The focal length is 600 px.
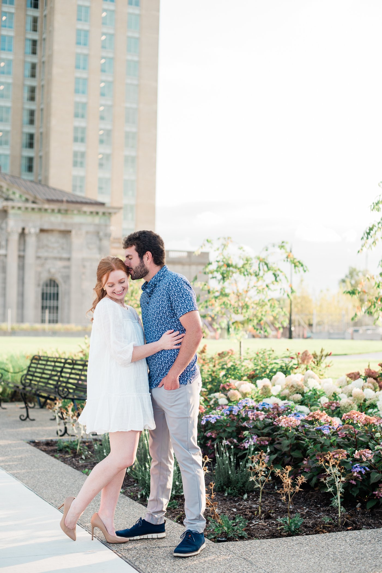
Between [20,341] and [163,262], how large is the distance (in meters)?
28.9

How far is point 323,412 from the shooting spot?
568cm

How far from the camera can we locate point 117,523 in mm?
4574

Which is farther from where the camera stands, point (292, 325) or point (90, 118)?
point (90, 118)

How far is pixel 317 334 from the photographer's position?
5825cm

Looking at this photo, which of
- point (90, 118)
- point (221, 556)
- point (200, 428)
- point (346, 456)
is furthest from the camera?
point (90, 118)

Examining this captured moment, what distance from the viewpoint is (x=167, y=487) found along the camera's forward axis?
14.2ft

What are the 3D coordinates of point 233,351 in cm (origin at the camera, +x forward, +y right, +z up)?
(991, 71, -106)

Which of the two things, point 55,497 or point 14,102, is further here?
point 14,102

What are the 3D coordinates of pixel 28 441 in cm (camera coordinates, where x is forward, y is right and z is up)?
(826, -224, -212)

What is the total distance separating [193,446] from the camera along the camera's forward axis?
4.01m

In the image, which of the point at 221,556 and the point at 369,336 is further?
the point at 369,336

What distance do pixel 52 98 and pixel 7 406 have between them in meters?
61.5

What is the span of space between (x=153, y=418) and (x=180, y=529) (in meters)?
1.02

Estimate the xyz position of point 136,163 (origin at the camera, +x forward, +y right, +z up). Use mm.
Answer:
(71000, -6450, 14493)

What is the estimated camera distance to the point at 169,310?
4.10 metres

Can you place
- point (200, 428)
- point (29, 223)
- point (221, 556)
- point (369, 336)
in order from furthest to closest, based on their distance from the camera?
point (369, 336)
point (29, 223)
point (200, 428)
point (221, 556)

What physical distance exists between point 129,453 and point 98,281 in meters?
1.19

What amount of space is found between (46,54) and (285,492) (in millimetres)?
75916

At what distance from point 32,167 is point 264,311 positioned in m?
66.7

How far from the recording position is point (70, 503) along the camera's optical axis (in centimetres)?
408

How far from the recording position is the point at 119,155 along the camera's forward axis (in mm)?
70188

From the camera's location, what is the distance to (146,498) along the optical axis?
5375 mm
